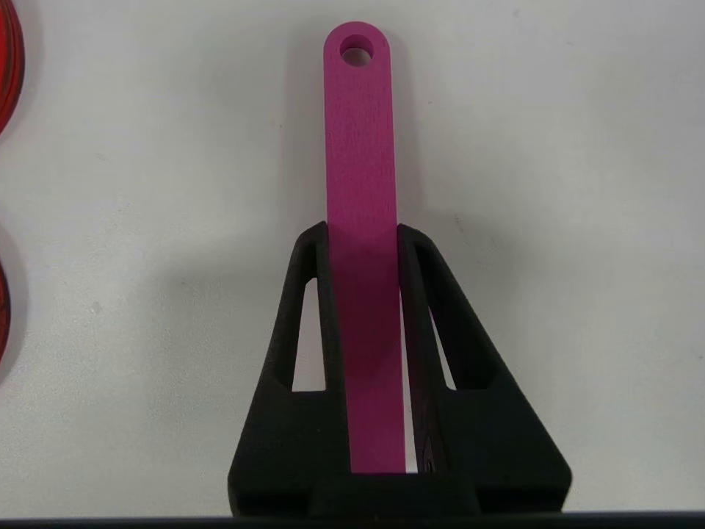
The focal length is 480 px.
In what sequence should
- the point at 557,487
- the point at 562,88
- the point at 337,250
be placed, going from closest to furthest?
1. the point at 557,487
2. the point at 337,250
3. the point at 562,88

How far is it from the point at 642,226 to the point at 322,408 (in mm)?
115

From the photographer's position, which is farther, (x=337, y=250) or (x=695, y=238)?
(x=695, y=238)

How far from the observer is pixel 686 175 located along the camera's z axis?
0.466ft

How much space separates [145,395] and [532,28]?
0.15m

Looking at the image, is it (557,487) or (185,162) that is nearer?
(557,487)

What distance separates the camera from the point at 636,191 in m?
0.14

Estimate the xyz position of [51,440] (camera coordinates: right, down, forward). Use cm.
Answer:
(-8.4, 4.9, 12.8)

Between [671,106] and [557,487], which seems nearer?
[557,487]

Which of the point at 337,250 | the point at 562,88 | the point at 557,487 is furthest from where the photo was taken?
the point at 562,88

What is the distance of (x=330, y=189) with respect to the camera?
11.8 cm

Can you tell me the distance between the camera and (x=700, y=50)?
0.465 feet

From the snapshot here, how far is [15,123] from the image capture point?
126 millimetres

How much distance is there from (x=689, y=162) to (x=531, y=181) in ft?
0.16

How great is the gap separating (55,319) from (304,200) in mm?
77

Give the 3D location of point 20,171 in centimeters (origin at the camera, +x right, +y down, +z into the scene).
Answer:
(-9.2, -2.6, 12.6)

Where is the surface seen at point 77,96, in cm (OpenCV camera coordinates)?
(-7.7, -4.7, 12.7)

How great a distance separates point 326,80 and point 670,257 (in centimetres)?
11.1

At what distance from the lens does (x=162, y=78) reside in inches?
5.08

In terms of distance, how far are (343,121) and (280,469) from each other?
8.3 centimetres

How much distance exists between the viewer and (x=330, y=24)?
0.13 metres

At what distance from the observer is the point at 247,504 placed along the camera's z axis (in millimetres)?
65

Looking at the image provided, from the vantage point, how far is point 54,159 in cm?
12.7
